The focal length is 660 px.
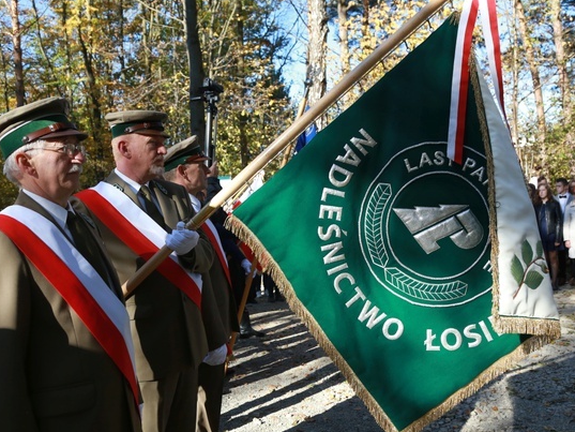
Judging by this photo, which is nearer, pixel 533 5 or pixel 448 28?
pixel 448 28

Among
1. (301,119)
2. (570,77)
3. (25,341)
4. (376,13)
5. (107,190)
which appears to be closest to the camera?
(25,341)

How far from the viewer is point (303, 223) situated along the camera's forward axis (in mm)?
3085

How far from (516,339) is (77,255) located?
2.05 metres

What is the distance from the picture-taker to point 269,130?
79.5 ft

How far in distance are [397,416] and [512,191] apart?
1.18 meters

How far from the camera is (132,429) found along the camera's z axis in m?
2.35

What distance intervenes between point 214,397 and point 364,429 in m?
1.61

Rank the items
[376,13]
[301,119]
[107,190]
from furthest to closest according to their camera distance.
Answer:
[376,13] > [107,190] > [301,119]

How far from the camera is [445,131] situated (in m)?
3.11

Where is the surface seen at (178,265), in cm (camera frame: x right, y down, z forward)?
(-57, 26, 348)

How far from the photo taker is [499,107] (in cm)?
310

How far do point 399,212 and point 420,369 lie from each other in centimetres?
74

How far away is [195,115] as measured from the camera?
1021 centimetres

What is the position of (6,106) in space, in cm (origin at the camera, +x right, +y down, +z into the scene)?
(-1245, -485, 2936)

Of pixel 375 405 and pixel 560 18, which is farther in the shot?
pixel 560 18

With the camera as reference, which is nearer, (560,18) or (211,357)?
(211,357)

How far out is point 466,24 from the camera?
308 centimetres

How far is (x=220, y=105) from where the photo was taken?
18.6m

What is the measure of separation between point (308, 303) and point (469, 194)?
91 centimetres

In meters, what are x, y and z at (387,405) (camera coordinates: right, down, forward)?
(0.47, 0.89, 3.13)

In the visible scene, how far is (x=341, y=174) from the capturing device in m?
3.08

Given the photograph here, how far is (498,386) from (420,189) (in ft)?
12.5
